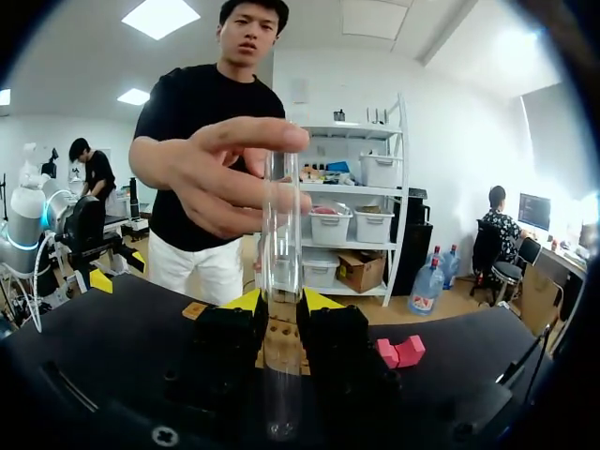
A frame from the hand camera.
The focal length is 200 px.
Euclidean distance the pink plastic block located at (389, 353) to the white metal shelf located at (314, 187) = 126.7 cm
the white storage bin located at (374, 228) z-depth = 134.2 cm
